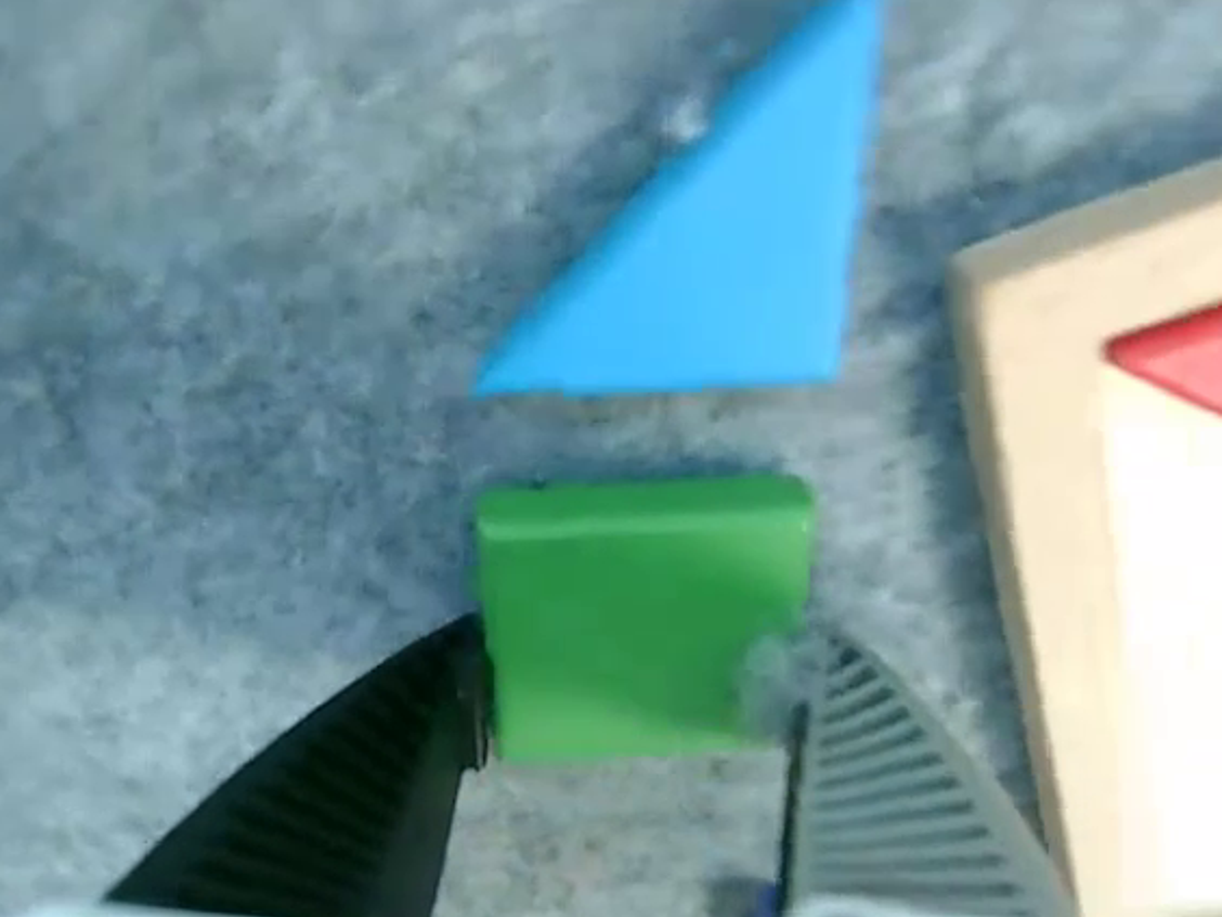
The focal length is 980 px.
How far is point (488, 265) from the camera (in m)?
0.095
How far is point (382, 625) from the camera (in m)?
0.118
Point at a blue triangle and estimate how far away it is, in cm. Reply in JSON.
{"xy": [713, 285], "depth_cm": 8.7}
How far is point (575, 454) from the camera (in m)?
0.106
